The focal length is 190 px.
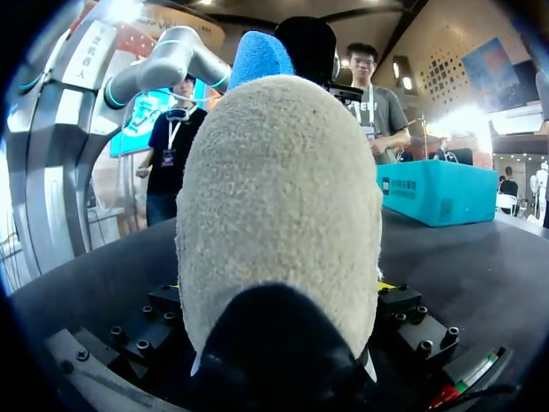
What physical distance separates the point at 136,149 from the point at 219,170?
1987 mm

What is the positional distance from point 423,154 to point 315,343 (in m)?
6.386

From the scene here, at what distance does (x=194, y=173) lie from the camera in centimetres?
5.3

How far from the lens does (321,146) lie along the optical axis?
1.88 inches

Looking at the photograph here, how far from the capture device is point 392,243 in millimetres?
240

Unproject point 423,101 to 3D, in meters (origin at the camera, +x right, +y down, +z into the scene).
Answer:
(4.411, -3.206, 3.617)

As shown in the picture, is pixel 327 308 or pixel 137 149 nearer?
pixel 327 308

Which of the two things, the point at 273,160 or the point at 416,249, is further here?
the point at 416,249

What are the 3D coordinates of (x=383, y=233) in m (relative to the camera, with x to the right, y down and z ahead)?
(0.191, 0.049, 0.288)

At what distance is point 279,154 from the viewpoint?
4.6 centimetres

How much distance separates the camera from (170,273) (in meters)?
0.184

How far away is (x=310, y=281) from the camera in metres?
0.042

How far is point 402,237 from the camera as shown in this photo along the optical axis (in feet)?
0.848

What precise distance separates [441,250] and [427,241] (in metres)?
0.042

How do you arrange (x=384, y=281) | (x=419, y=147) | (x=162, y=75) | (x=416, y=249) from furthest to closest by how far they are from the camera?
(x=419, y=147) > (x=162, y=75) > (x=416, y=249) > (x=384, y=281)

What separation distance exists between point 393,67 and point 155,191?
268.94 inches

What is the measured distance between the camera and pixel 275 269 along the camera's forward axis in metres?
0.042

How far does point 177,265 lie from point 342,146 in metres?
0.227

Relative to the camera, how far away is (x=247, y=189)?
46 mm

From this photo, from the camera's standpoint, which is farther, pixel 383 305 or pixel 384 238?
pixel 384 238

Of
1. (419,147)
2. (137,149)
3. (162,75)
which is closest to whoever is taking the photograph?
(162,75)

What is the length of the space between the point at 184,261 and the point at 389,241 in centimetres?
28.9

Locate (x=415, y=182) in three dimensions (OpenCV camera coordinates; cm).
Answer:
(33.1, -5.8, 34.9)
